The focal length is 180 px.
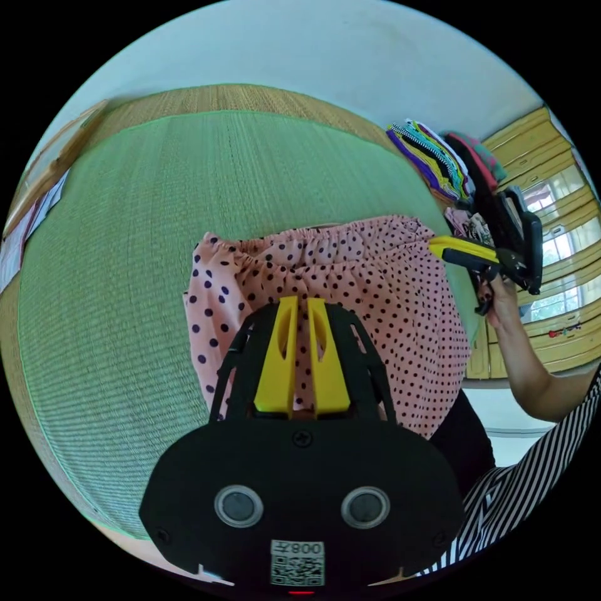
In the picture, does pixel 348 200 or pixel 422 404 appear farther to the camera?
pixel 348 200

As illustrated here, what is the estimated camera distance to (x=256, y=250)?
20.4 cm

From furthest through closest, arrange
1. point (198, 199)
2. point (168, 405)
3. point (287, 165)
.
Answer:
point (287, 165) → point (198, 199) → point (168, 405)

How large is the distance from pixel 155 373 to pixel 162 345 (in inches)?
1.38

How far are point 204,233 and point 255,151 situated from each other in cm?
21.5

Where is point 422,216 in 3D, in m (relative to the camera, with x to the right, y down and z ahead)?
(0.414, -0.307, 0.476)

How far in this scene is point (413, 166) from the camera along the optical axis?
615 mm

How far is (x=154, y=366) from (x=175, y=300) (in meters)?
0.08

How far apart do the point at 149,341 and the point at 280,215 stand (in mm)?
249

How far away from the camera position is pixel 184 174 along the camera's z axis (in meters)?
0.20

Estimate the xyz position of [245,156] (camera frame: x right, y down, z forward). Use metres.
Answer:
(-0.106, -0.276, 0.246)

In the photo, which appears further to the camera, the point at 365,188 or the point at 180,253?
the point at 365,188

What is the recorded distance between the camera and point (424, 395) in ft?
0.86

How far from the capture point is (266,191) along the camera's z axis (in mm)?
250

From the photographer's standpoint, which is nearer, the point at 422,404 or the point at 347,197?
the point at 422,404

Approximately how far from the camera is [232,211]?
0.22 metres

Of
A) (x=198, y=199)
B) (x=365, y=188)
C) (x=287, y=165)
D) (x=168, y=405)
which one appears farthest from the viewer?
(x=365, y=188)

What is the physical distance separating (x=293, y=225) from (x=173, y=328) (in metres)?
0.22

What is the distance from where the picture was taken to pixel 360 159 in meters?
0.40

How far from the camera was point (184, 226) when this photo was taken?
7.57 inches

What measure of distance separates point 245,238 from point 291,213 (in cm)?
9.2

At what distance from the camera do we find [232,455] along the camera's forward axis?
0.04 meters

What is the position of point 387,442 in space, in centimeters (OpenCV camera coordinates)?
(2.9, 4.5, 4.4)
